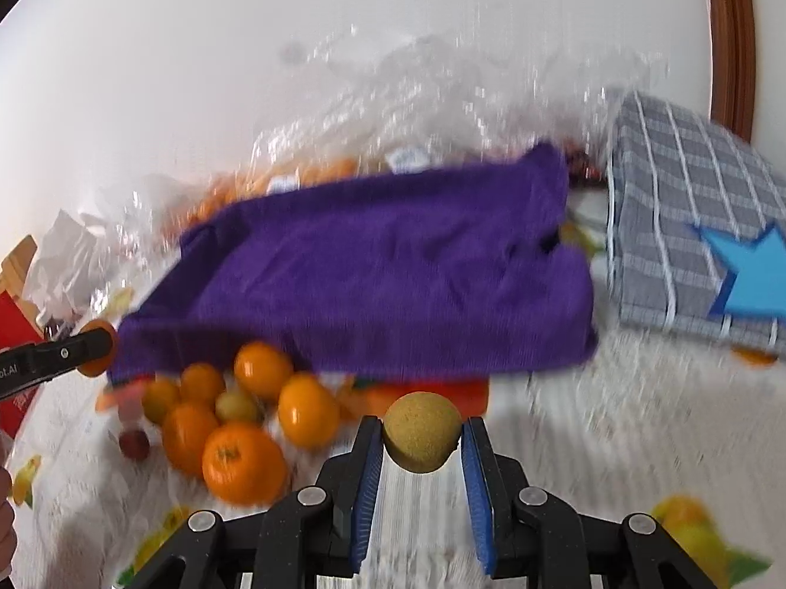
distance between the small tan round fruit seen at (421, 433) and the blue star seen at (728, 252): 26.2 centimetres
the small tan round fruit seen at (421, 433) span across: 2.6 centimetres
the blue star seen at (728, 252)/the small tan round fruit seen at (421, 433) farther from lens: the blue star
